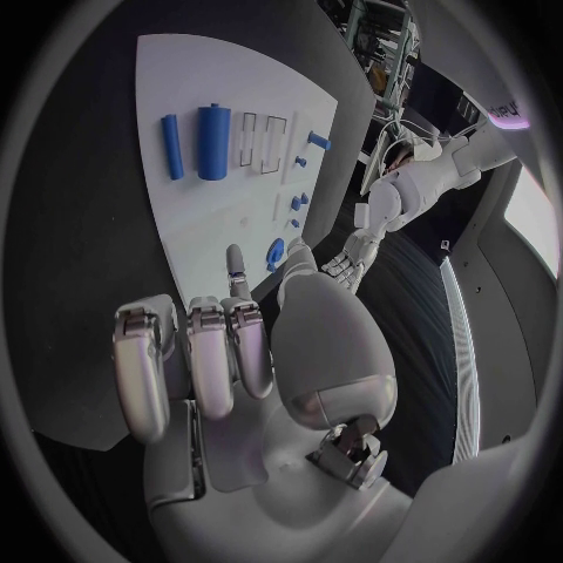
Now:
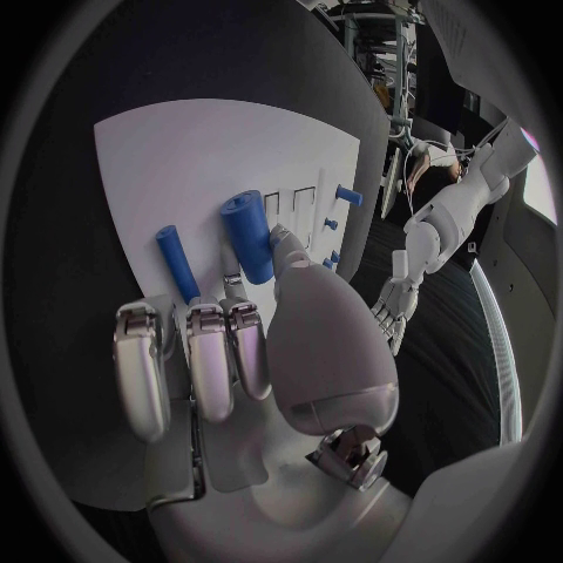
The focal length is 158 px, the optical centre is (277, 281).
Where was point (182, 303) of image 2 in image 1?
[168, 181]
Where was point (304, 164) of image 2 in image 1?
[280, 103]
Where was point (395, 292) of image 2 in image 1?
[357, 244]
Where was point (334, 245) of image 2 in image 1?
[305, 188]
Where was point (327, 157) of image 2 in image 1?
[303, 104]
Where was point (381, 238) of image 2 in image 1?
hidden
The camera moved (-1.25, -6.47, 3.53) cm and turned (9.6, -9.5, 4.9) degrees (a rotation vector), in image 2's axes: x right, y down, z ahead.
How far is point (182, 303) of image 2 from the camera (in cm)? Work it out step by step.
In image 1: (168, 181)
Lens distortion: too large to triangulate
Depth by eye ≈ 12.1 cm
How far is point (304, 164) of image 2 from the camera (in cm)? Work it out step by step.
In image 1: (280, 103)
Lens distortion: too large to triangulate
Depth by eye ≈ 17.1 cm
